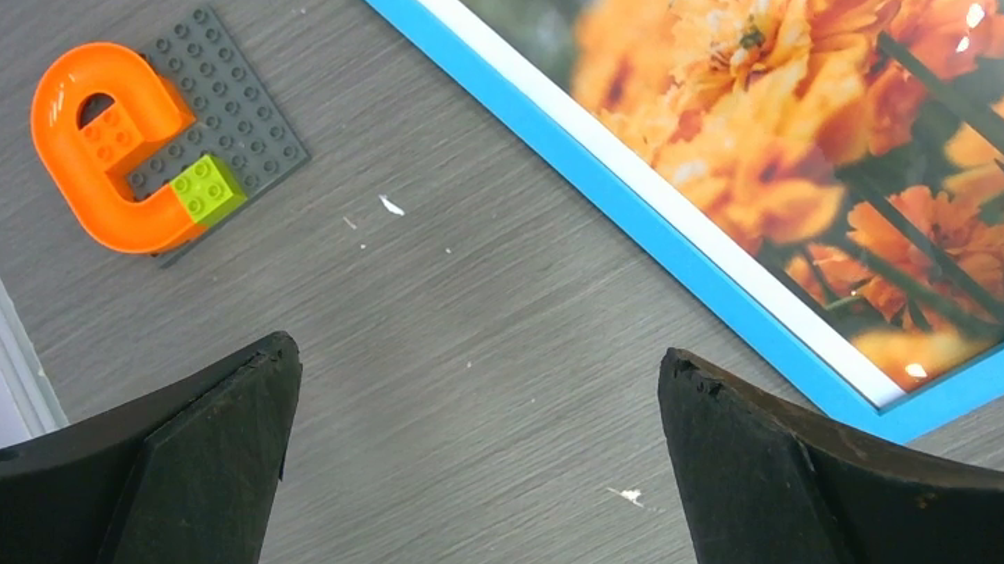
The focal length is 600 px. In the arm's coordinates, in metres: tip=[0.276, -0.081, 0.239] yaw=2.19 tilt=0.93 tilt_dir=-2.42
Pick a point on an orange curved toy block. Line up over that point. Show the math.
Orange curved toy block: at (92, 153)
Going straight down, the gripper lands at: (532, 330)
Offset right in the image ~ -0.279 m
Offset up in the image ~ 0.112 m
Image right, in the arm's axes = (cos(yaw), sin(yaw)) = (cos(2.19), sin(2.19)) = (-0.580, 0.814)
Image up, in the arm's axes = (-sin(yaw), cos(yaw)) = (-0.814, -0.580)
Move = offset right * image right + offset up * image up = -0.279 * (-0.580, 0.814) + 0.112 * (-0.814, -0.580) = (0.071, -0.292) m
Goal = tip + move = (0.276, -0.081) + (0.071, -0.292) = (0.347, -0.373) m
Distance to move = sqrt(0.071**2 + (-0.292)**2) = 0.301 m
Lined up before the move (within 0.02 m)? 0.301 >= 0.02, so no
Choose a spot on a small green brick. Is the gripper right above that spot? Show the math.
Small green brick: at (211, 195)
Going straight down, the gripper lands at: (532, 330)
Offset right in the image ~ -0.197 m
Offset up in the image ~ 0.082 m
Image right, in the arm's axes = (cos(yaw), sin(yaw)) = (cos(2.19), sin(2.19)) = (-0.580, 0.814)
Image up, in the arm's axes = (-sin(yaw), cos(yaw)) = (-0.814, -0.580)
Move = offset right * image right + offset up * image up = -0.197 * (-0.580, 0.814) + 0.082 * (-0.814, -0.580) = (0.048, -0.208) m
Goal = tip + move = (0.276, -0.081) + (0.048, -0.208) = (0.324, -0.289) m
Distance to move = sqrt(0.048**2 + (-0.208)**2) = 0.213 m
Lined up (within 0.02 m)? 0.213 >= 0.02, so no
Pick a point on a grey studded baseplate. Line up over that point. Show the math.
Grey studded baseplate: at (239, 132)
Going straight down, the gripper lands at: (532, 330)
Offset right in the image ~ -0.188 m
Offset up in the image ~ 0.127 m
Image right, in the arm's axes = (cos(yaw), sin(yaw)) = (cos(2.19), sin(2.19)) = (-0.580, 0.814)
Image up, in the arm's axes = (-sin(yaw), cos(yaw)) = (-0.814, -0.580)
Move = offset right * image right + offset up * image up = -0.188 * (-0.580, 0.814) + 0.127 * (-0.814, -0.580) = (0.006, -0.227) m
Goal = tip + move = (0.276, -0.081) + (0.006, -0.227) = (0.282, -0.308) m
Distance to move = sqrt(0.006**2 + (-0.227)**2) = 0.227 m
Lined up before the move (within 0.02 m)? 0.227 >= 0.02, so no
